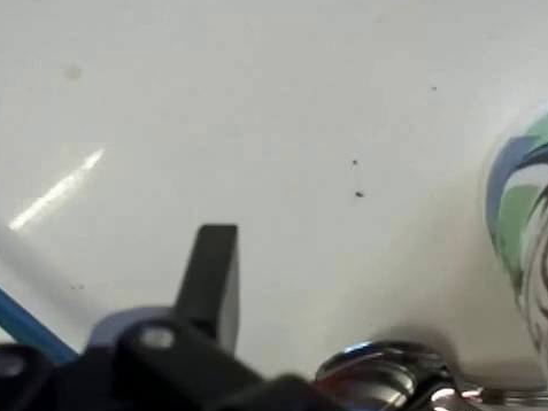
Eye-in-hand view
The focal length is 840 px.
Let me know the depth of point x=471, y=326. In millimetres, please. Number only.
282
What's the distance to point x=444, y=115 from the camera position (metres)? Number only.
0.255
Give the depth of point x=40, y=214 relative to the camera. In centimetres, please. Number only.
26.3
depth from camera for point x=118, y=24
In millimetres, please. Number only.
242
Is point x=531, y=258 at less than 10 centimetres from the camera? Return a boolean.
false
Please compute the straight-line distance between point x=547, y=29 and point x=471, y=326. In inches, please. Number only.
4.0
